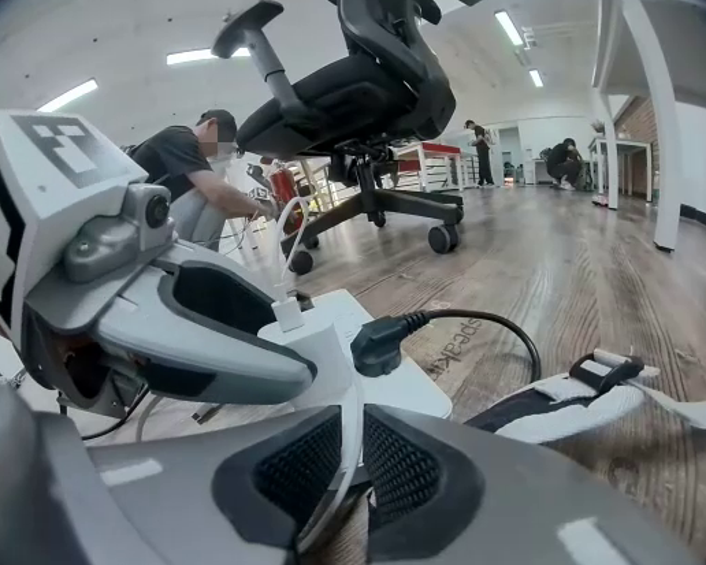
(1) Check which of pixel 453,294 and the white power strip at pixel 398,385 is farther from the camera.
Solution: Pixel 453,294.
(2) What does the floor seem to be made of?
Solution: Wood or wood-look planks
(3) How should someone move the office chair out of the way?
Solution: Roll it slowly on its wheels, keeping them clear of the cables on the floor.
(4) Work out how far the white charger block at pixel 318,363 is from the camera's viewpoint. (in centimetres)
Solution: Roughly 10.7 cm.
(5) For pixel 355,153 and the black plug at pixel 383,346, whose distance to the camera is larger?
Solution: Pixel 355,153.
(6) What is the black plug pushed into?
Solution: A white power strip
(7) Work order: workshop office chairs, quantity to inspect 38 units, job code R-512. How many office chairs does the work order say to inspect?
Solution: 38 units
